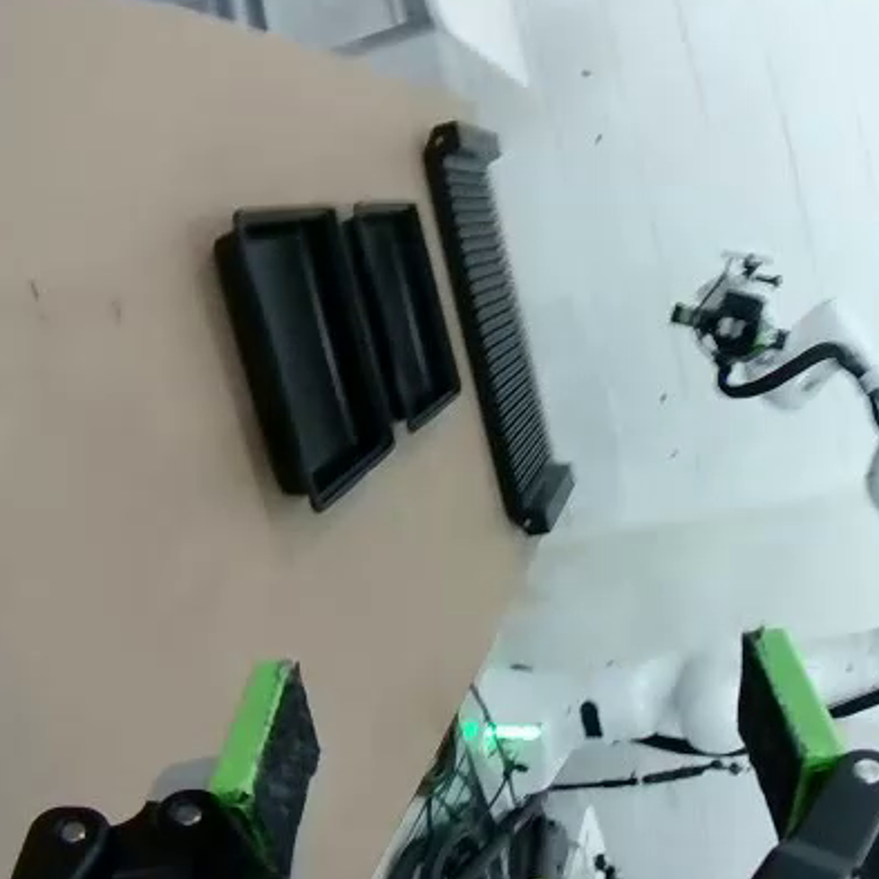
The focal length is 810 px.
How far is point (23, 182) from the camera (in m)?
0.31
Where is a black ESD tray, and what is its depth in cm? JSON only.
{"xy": [285, 265], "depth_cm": 52.8}
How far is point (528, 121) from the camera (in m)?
2.01
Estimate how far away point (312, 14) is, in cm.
202.8
